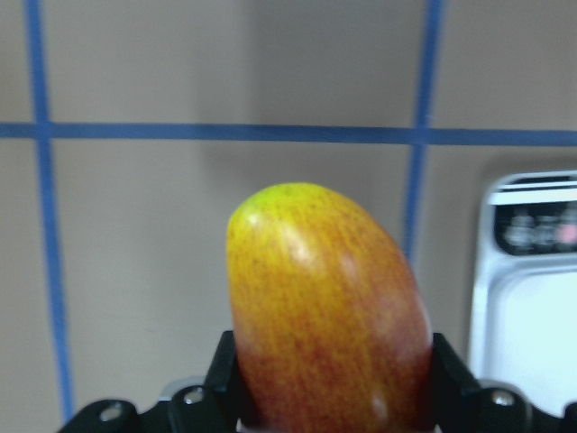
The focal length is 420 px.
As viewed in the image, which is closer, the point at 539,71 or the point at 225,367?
the point at 225,367

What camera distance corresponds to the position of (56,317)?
0.284m

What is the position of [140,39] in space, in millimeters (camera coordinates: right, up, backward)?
(-89, 105, -246)

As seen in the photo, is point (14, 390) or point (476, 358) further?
point (14, 390)

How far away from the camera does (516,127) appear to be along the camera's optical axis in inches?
10.23

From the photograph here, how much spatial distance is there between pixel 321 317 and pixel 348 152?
0.170 metres

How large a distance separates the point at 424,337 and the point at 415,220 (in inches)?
6.21

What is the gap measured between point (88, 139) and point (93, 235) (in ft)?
0.203

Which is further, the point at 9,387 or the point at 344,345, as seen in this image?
the point at 9,387

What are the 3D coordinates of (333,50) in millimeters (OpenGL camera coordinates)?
(25, 100, -249)

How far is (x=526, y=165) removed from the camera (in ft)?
0.867

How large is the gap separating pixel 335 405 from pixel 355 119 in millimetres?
187

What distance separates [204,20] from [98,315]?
0.664ft

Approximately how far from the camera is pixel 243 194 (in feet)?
0.877

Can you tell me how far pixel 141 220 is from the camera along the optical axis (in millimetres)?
270

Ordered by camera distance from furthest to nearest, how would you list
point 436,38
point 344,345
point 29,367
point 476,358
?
1. point 29,367
2. point 476,358
3. point 436,38
4. point 344,345

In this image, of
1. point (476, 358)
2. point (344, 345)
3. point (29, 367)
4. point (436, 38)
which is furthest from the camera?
point (29, 367)

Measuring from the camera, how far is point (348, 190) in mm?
268

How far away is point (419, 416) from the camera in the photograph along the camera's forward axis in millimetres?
122

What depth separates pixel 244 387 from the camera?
0.125 m

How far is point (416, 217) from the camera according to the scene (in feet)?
0.891

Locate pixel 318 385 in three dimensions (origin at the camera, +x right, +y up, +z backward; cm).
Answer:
(0.7, -4.4, -10.9)

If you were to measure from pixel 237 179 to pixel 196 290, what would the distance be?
3.15 inches
